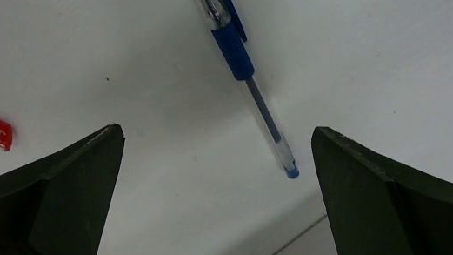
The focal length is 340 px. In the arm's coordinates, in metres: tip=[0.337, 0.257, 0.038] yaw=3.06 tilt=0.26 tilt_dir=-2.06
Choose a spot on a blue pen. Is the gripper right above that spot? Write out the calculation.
Blue pen: at (236, 50)
Where the gripper would land: (209, 90)
Offset right in the picture ≈ 0.012 m
Offset up in the picture ≈ 0.026 m
Picture right, in the arm's axes = (cos(yaw), sin(yaw)) = (cos(3.06), sin(3.06)) = (-0.997, 0.082)
Picture up, in the arm's axes = (-sin(yaw), cos(yaw)) = (-0.082, -0.997)
Move = offset right * picture right + offset up * picture up = 0.012 * (-0.997, 0.082) + 0.026 * (-0.082, -0.997) = (-0.014, -0.025) m
Target = tip + move = (0.337, 0.257) + (-0.014, -0.025) = (0.323, 0.232) m
Distance to move = sqrt((-0.014)^2 + (-0.025)^2) = 0.029 m
Lined up (within 0.02 m)? 0.029 >= 0.02, so no
